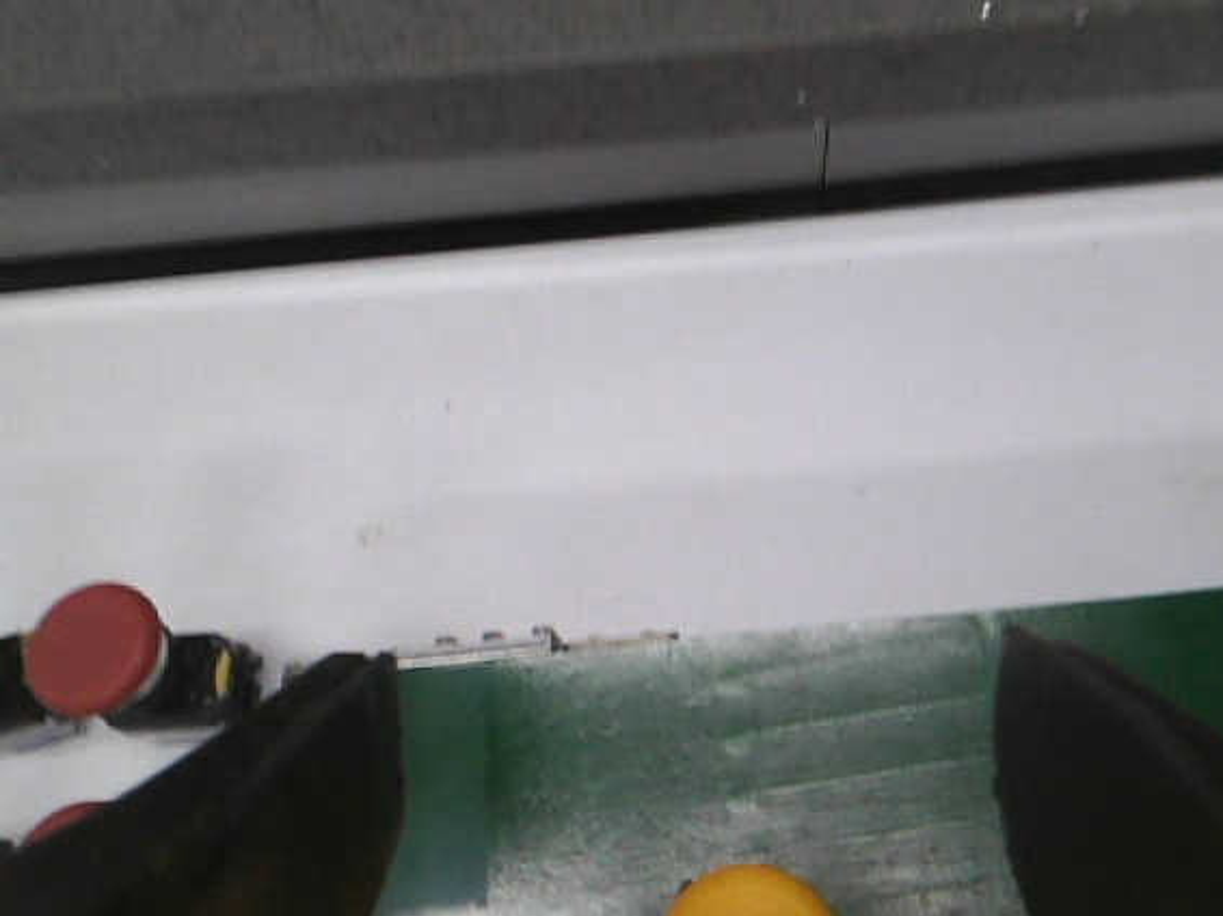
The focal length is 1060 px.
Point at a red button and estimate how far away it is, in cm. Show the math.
Location: (93, 653)
Endpoints: (61, 599), (128, 700)
Size in pixels = sqrt((128 - 61)^2 + (700 - 599)^2) = 121 px
True size: about 3.6 cm
Distance = focal length * true size / size in pixels = 1060 * 3.6 / 121 = 31.5 cm
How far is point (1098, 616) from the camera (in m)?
0.285
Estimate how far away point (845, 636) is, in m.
0.289
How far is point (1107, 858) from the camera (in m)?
0.093
